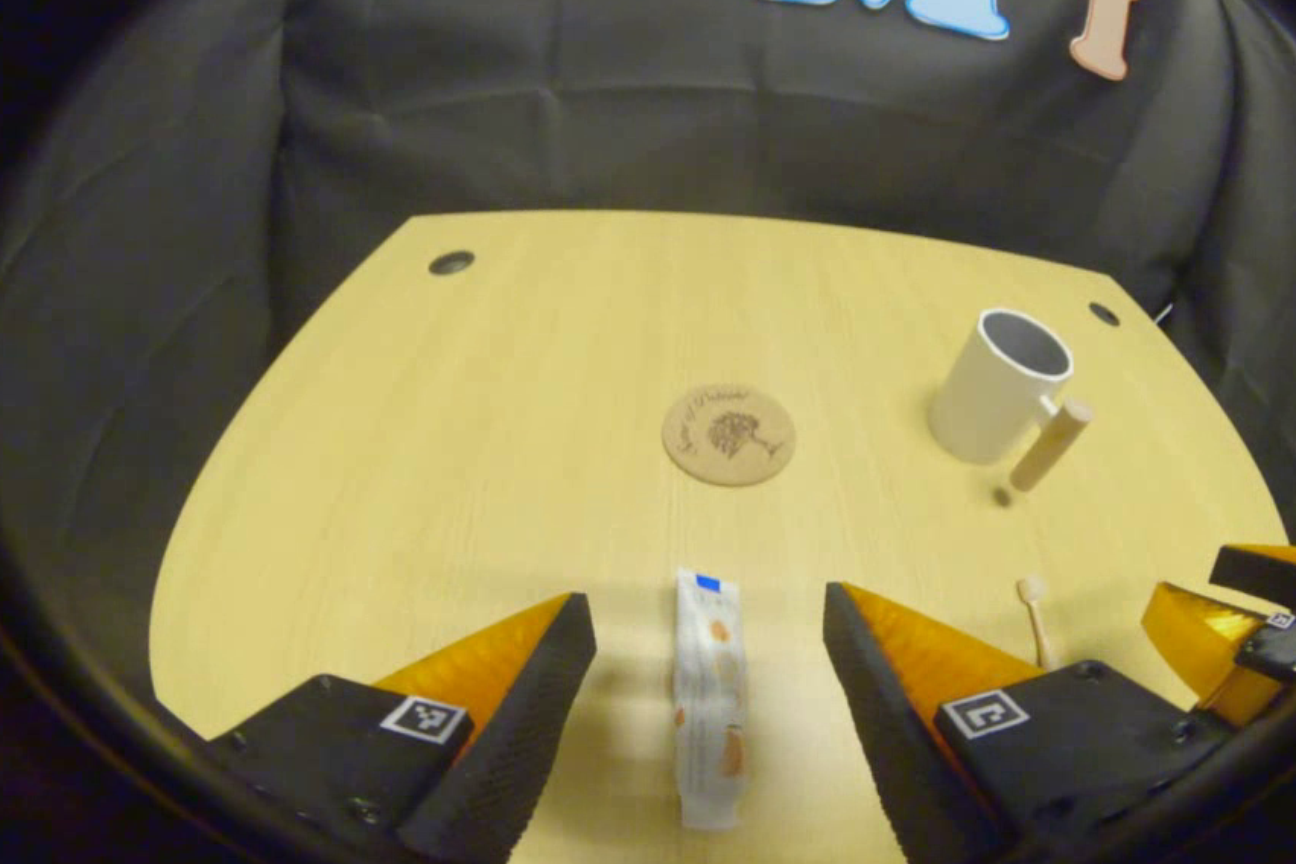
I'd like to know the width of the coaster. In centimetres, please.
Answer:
9.5 cm
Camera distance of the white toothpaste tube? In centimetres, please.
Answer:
18.9 cm
